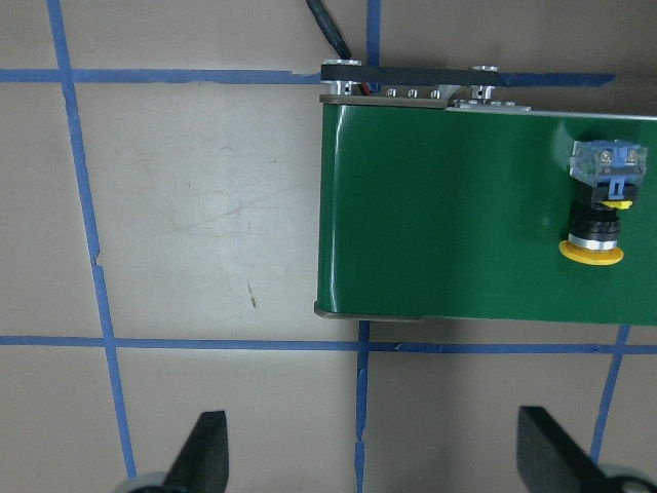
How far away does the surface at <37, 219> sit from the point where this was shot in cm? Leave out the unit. 41.2
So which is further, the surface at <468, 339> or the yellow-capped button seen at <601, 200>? surface at <468, 339>
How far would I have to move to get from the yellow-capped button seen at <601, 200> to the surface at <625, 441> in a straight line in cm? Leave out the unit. 31.7
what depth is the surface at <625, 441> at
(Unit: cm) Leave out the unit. 48.3
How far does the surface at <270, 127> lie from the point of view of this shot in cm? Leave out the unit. 38.3
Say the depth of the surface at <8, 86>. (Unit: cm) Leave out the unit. 37.5
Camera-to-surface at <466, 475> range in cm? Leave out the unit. 50.2
